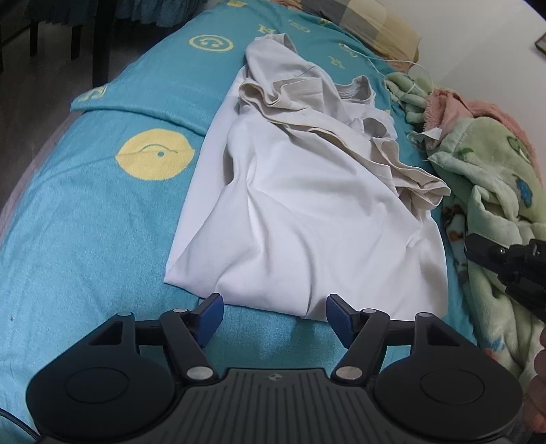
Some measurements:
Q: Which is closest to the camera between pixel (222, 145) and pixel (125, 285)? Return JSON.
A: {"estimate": "pixel (125, 285)"}
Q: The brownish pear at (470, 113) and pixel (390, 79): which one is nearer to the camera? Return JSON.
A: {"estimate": null}
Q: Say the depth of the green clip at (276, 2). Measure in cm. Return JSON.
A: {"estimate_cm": null}
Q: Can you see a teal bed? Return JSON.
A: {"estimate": true}
